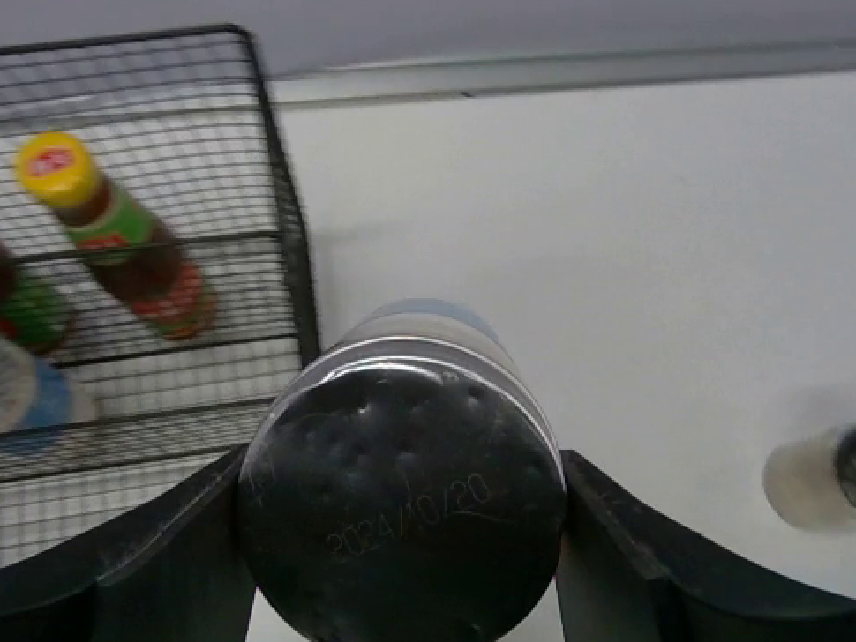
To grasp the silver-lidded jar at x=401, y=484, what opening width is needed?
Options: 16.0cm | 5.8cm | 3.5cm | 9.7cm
5.8cm

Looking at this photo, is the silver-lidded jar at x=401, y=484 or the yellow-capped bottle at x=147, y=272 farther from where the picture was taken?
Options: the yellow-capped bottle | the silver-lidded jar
the yellow-capped bottle

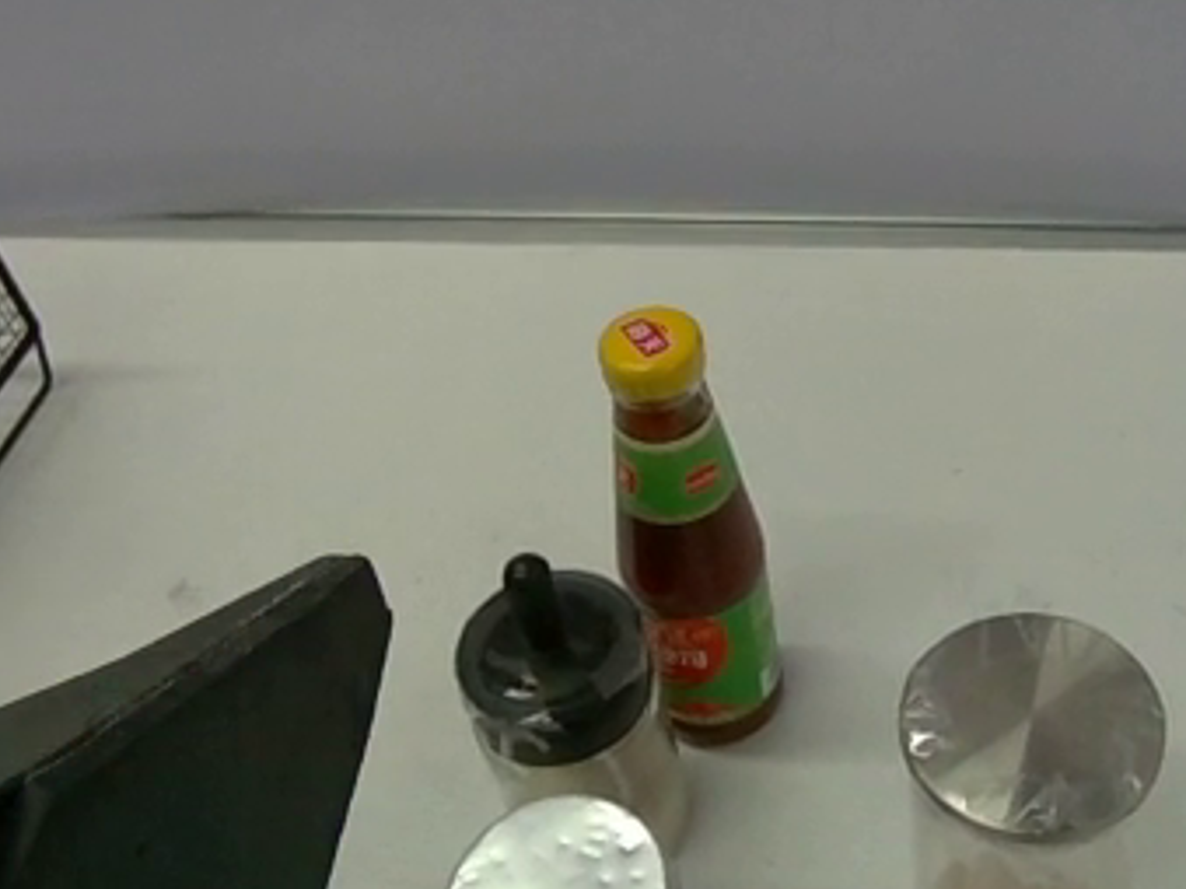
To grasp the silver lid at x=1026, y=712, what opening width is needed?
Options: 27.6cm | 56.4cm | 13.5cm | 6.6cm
6.6cm

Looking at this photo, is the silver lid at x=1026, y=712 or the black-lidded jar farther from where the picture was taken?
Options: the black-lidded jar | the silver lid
the black-lidded jar

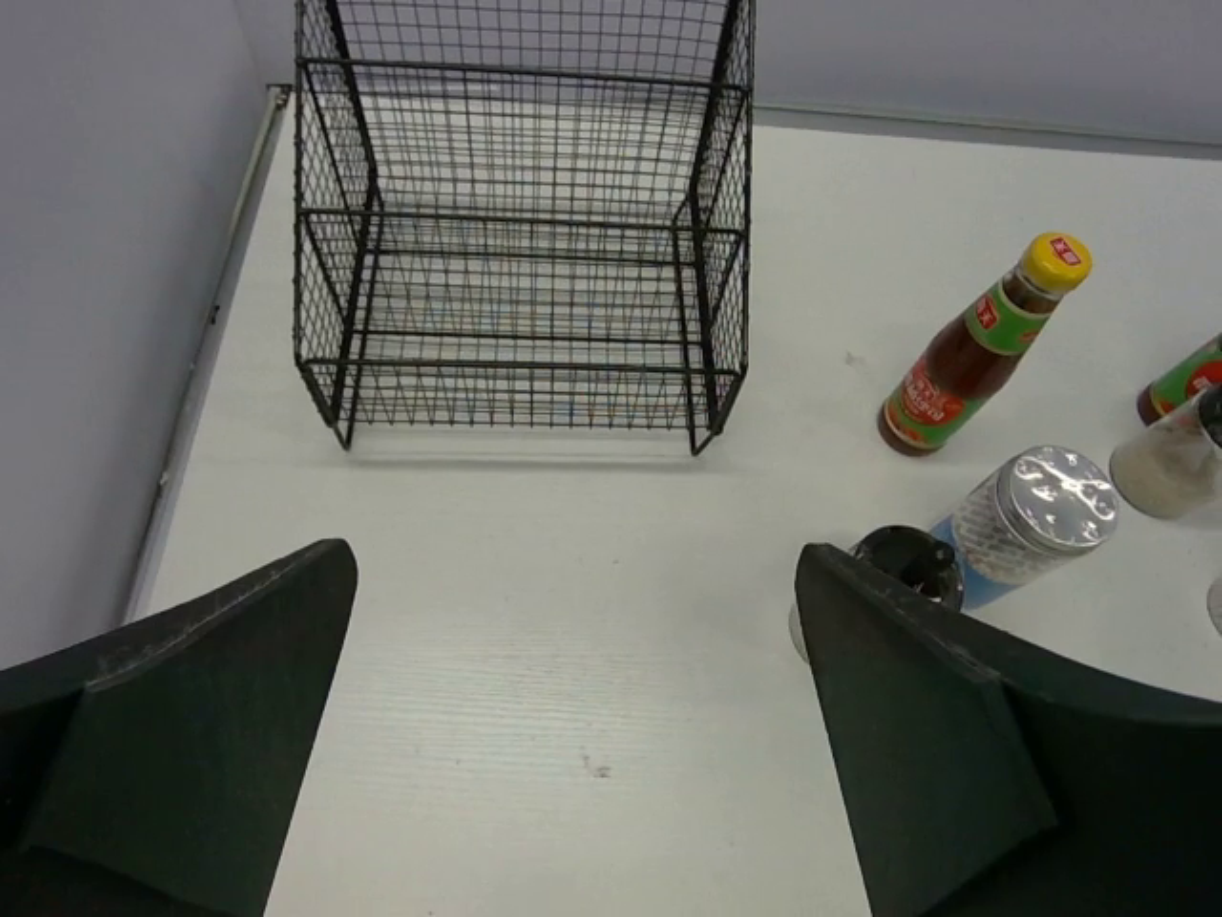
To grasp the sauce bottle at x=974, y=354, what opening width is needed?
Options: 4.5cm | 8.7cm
4.5cm

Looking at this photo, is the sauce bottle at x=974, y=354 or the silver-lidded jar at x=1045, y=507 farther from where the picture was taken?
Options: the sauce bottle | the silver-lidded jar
the sauce bottle

